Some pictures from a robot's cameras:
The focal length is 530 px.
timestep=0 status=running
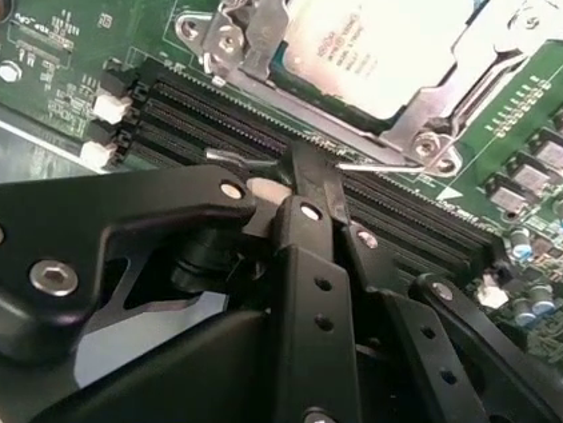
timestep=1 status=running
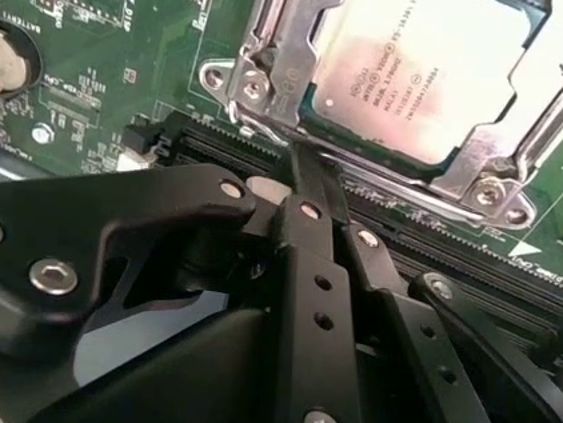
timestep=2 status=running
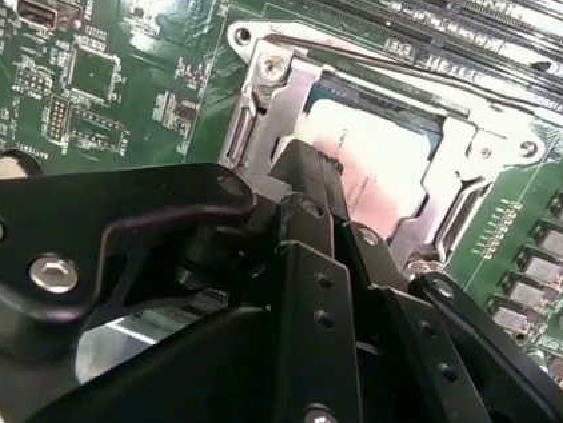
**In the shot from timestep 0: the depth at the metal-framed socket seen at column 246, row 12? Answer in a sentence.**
The depth is 15.2 centimeters.

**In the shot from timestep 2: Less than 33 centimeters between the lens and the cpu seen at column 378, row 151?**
Yes.

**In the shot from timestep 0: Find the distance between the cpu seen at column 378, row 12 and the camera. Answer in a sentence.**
It's about 14.3 centimeters away.

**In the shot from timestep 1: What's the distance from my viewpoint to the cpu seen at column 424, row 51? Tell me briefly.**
Roughly 12.5 centimeters from the viewpoint.

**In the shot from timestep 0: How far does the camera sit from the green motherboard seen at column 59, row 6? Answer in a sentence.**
I'd estimate 16.5 centimeters.

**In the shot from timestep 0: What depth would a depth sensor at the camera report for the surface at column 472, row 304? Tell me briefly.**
12.3 centimeters.

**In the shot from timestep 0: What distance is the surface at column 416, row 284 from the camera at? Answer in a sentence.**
That's 12.4 centimeters.

